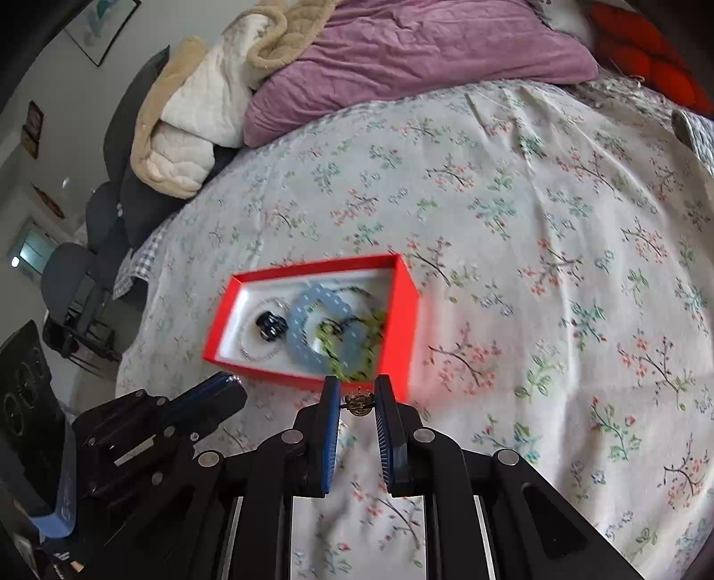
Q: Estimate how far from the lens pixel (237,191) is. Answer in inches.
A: Estimated at 16.7 in.
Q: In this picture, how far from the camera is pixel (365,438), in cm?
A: Roughly 18.6 cm.
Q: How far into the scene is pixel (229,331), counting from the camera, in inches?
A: Around 9.9 in.
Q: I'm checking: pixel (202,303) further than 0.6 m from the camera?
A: No
